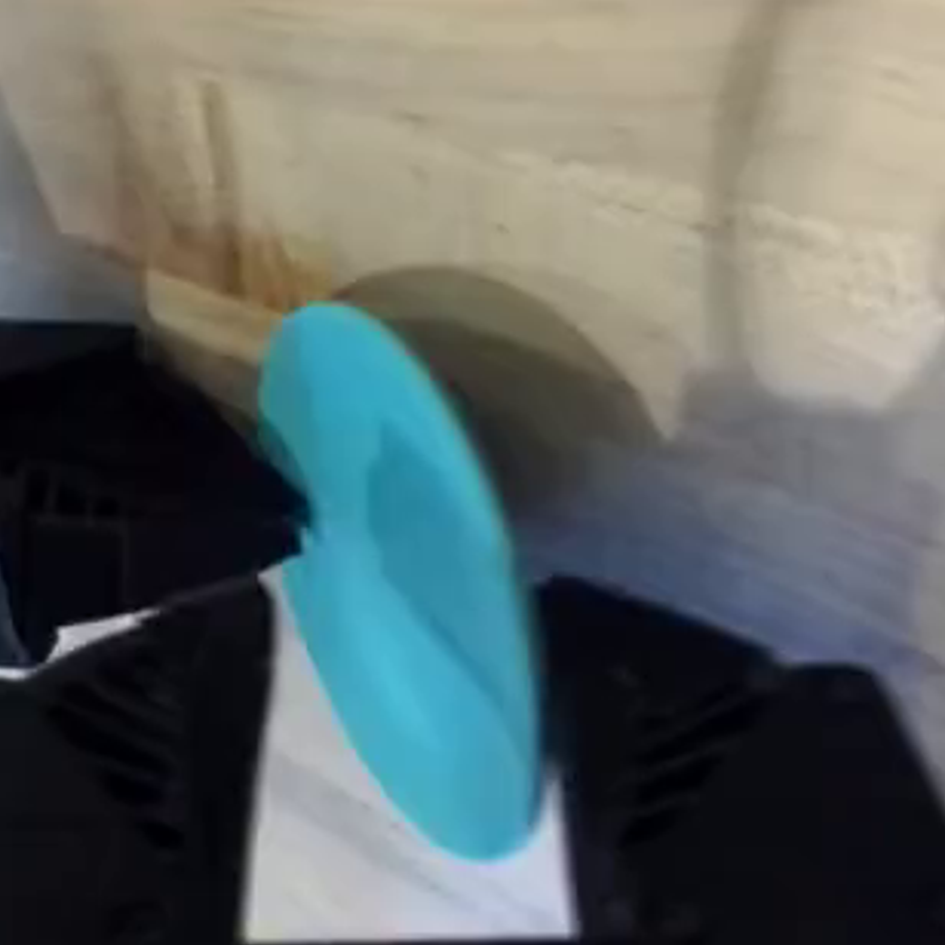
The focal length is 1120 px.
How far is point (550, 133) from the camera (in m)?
0.188
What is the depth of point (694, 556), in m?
0.207
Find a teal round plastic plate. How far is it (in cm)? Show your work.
Location: (403, 590)
Edges: (313, 308), (494, 853)
Apparent span = √((494 − 313)² + (853 − 308)²) = 574 px
Physical span ≈ 11.1 cm
Depth = focal length × physical span ÷ apparent span = 1120 × 11.1 ÷ 574 = 21.7 cm
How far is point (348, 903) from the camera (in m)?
0.339
